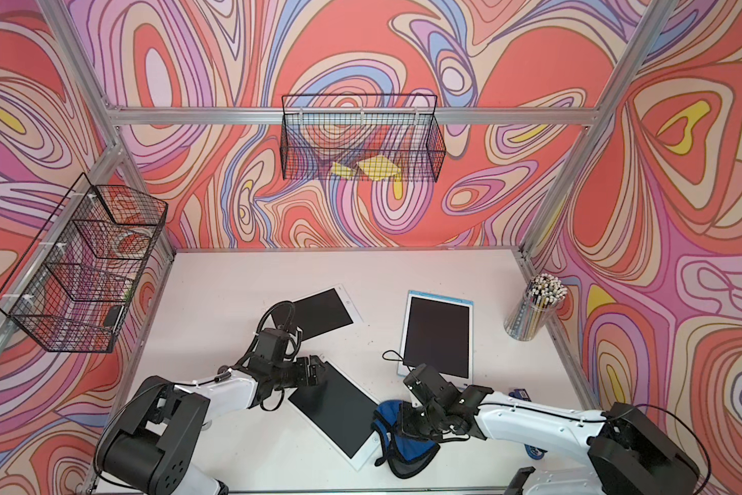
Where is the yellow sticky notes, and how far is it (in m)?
(376, 166), 0.923 m
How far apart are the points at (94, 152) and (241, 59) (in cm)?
41.1
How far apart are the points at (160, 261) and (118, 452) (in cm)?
87.8
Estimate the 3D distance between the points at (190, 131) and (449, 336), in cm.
87.5
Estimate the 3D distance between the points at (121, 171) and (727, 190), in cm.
128.8
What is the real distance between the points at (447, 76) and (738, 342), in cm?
75.5
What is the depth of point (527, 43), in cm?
81.8
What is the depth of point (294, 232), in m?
1.224
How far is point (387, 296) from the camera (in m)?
1.105
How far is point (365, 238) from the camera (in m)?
1.254
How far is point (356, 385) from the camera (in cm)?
93.1
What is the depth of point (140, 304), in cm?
108.9
